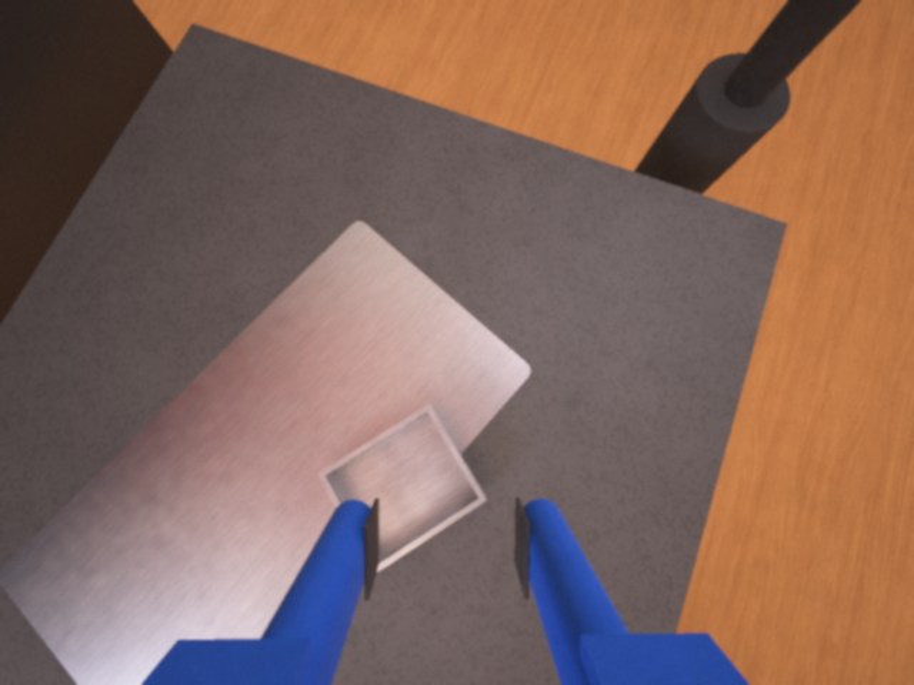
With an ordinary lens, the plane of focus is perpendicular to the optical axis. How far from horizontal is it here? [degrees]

11

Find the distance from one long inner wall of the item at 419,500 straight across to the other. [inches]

3.1

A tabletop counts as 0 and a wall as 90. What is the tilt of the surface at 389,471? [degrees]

0

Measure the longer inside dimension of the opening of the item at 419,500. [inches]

3.8

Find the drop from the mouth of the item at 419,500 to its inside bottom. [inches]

0.9

